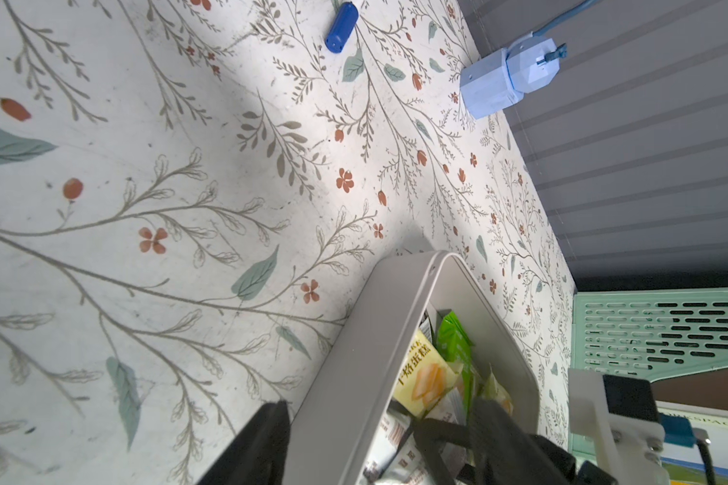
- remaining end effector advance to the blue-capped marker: 22.1 centimeters
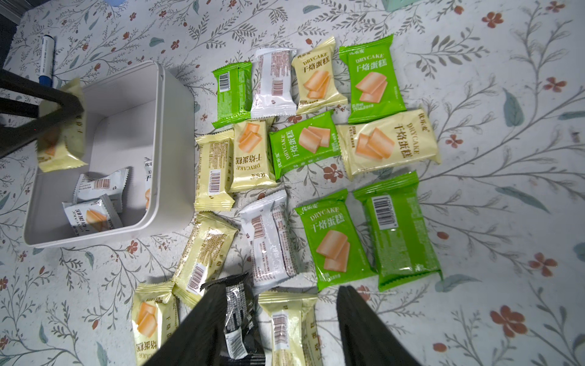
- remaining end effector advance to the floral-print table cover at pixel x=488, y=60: 16.2 centimeters
